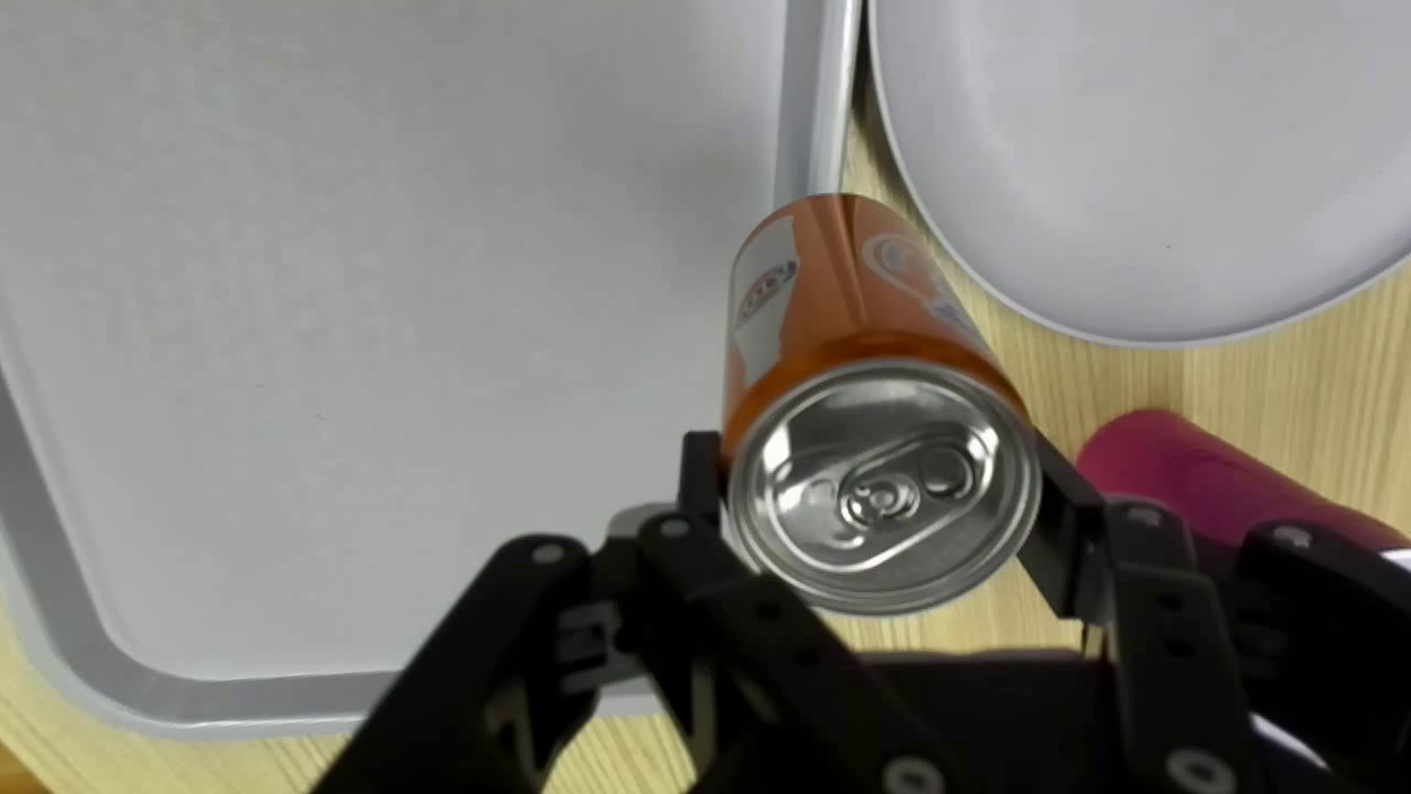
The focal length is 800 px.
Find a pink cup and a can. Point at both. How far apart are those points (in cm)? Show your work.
Pink cup: pixel (1153, 459), depth ≈ 31.6 cm
Can: pixel (879, 453), depth ≈ 14.2 cm
Difference in the image plane ≈ 14.5 cm
Depth difference = 31.6 - 14.2 = 17.4 cm
Straight-line distance = √(difference in the image plane² + depth difference²) = √(14.5² + 17.4²) = 22.6 cm
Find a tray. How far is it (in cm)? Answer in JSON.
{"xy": [379, 216], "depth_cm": 26.9}
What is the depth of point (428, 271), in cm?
27.9
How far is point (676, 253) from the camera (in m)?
0.286
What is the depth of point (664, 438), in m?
0.319
